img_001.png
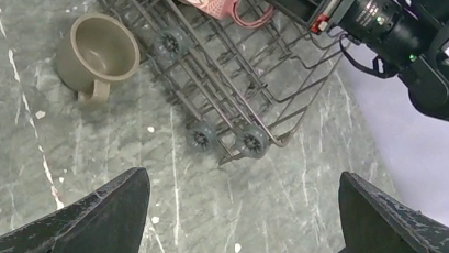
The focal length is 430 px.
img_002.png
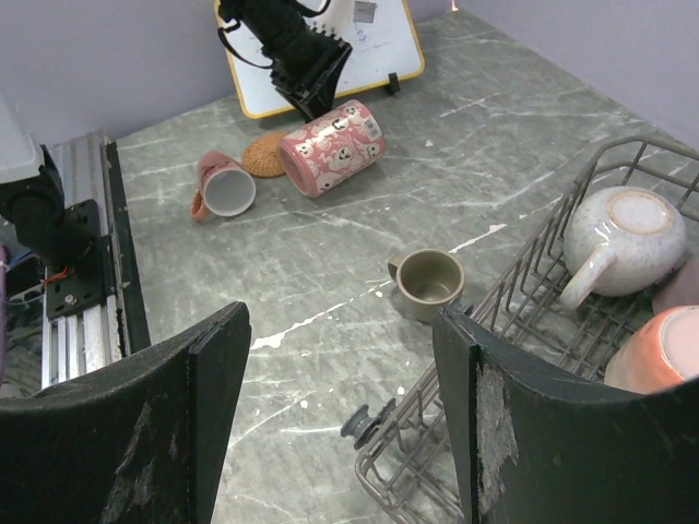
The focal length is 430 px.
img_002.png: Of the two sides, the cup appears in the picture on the left.
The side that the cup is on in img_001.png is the left.
